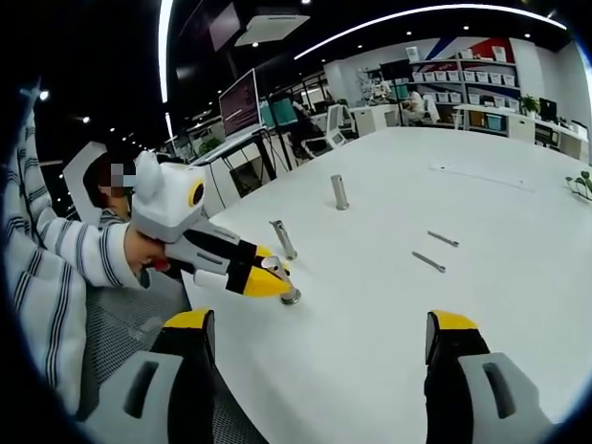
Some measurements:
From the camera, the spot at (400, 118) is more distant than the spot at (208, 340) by one hundred nineteen inches.
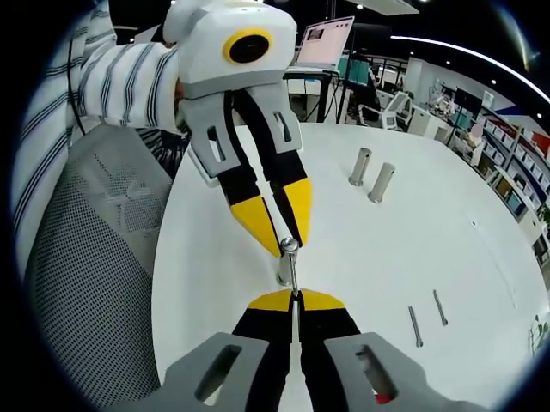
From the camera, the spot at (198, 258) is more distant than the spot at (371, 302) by one inch.
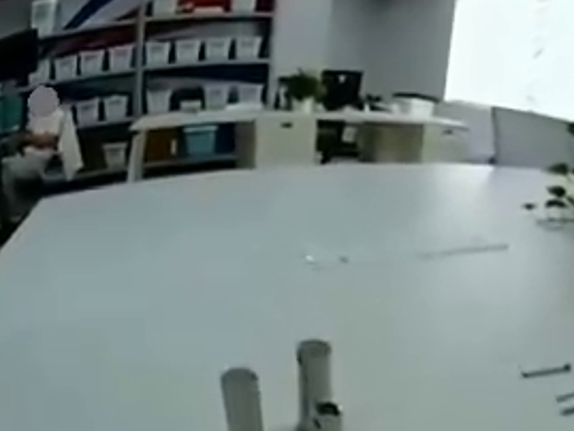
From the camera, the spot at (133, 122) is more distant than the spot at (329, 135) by thirty-three inches.
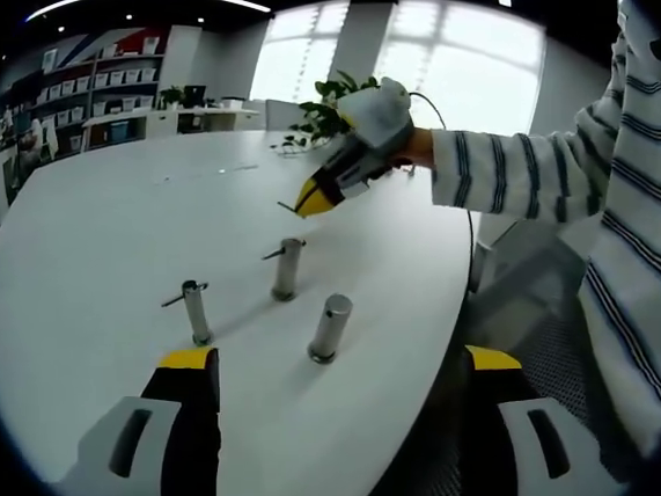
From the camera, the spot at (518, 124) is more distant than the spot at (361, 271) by fifty inches.
